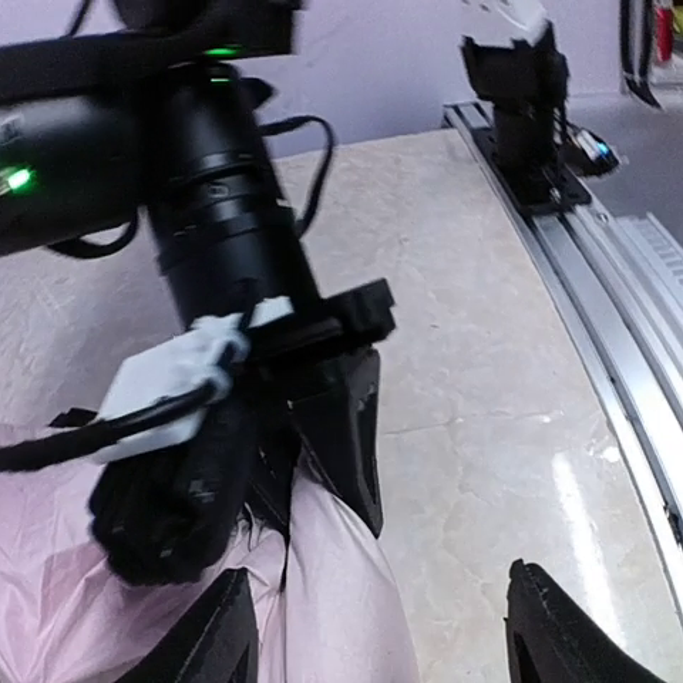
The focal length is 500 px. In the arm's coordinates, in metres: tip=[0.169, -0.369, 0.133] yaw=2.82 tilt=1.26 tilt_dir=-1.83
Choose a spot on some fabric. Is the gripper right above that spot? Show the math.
Fabric: pixel (61, 636)
Spot straight below the gripper: (438, 673)
Gap right in the image ≈ -0.174 m
Gap up in the image ≈ 0.000 m
Image right, in the arm's axes = (cos(yaw), sin(yaw)) = (cos(2.82), sin(2.82)) = (-0.949, 0.316)
Image up, in the arm's axes = (-sin(yaw), cos(yaw)) = (-0.316, -0.949)
Move = gap right × image right + gap up × image up = -0.174 × (-0.949, 0.316) + 0.000 × (-0.316, -0.949) = (0.165, -0.055) m
Target = tip + move = (0.169, -0.369) + (0.165, -0.055) = (0.334, -0.424) m
Length of the move = √(0.165² + (-0.055)²) = 0.174 m
Lined up (within 0.02 m)? 0.174 ≥ 0.02, so no
